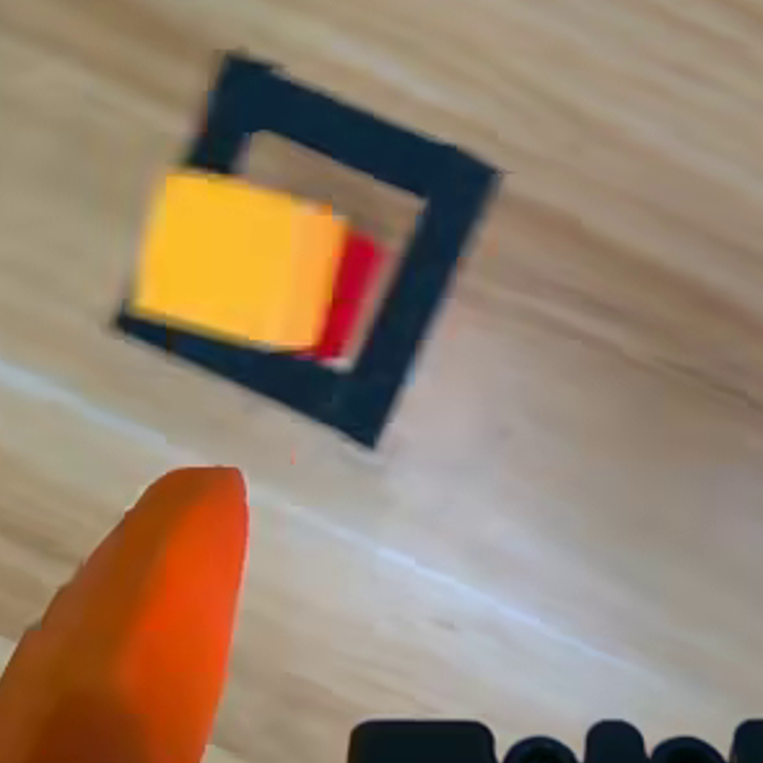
> If the image were rotated 180 degrees, which side would the yellow cube at [242, 255] be on, right or left?
right
> Panning which way, left or right, would be sensible if you want the yellow cube at [242, 255] centred in the shot?
left
